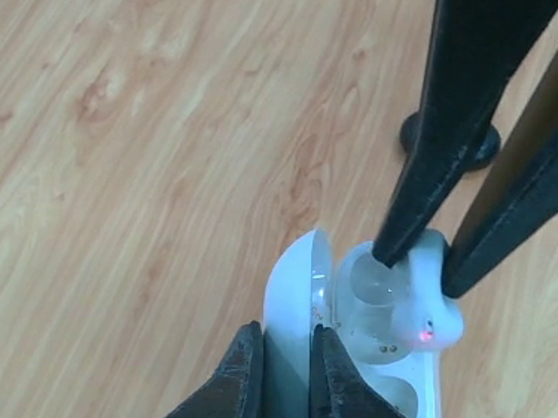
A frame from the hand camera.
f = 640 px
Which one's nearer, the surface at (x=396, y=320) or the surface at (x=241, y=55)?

The surface at (x=396, y=320) is nearer.

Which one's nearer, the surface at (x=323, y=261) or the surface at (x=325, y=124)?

The surface at (x=323, y=261) is nearer.

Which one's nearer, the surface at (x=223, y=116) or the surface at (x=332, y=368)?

The surface at (x=332, y=368) is nearer.

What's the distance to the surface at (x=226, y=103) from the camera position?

I'd say 49.3 cm.

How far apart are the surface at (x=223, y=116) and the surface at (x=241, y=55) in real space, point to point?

Roughly 6.0 cm.

